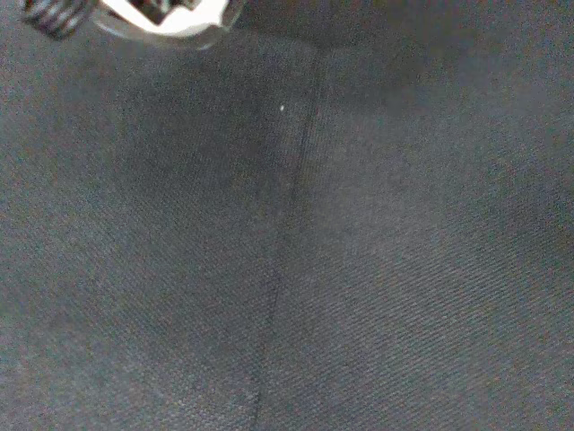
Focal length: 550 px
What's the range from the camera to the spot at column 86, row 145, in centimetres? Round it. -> It's 13 centimetres away.
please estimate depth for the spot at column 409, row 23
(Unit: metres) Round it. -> The depth is 0.15 metres.
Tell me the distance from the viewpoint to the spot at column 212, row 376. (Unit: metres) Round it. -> Looks like 0.11 metres.
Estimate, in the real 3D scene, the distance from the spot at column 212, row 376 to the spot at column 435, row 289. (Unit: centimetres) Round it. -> 5 centimetres
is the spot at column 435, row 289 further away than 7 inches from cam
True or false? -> False
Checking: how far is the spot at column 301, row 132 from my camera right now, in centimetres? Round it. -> I'd say 14 centimetres.
